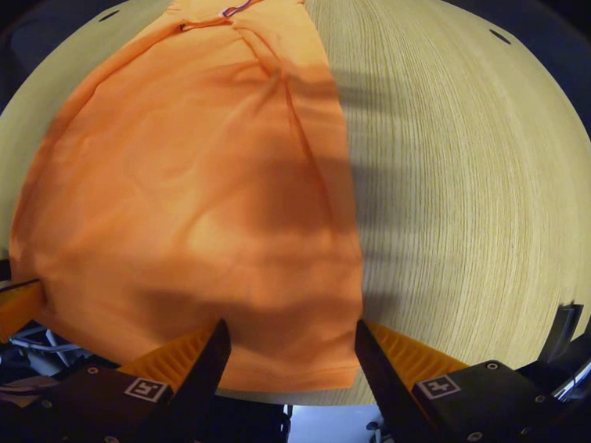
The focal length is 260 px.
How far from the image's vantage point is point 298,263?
140 millimetres

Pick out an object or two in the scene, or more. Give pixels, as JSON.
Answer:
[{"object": "light floor", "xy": [323, 430]}]

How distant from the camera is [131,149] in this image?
14.5 centimetres

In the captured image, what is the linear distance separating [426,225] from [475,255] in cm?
5.0

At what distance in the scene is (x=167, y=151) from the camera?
146mm

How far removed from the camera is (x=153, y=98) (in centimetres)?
15.1

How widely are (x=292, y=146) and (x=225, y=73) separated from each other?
0.089 m

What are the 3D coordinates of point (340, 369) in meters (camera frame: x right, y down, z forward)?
(0.030, 0.108, 0.135)

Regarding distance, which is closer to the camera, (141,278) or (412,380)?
(412,380)

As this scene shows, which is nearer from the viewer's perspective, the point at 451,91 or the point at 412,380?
the point at 412,380

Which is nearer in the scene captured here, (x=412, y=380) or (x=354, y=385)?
(x=412, y=380)

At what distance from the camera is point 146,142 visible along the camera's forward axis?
0.146 metres

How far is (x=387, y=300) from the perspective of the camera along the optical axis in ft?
0.453

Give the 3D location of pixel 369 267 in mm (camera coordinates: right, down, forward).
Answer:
(44, 30, 141)

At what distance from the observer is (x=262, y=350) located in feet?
0.439

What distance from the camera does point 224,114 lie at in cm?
15.0

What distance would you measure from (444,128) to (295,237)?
5.95 inches

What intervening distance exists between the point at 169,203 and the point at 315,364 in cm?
14.8
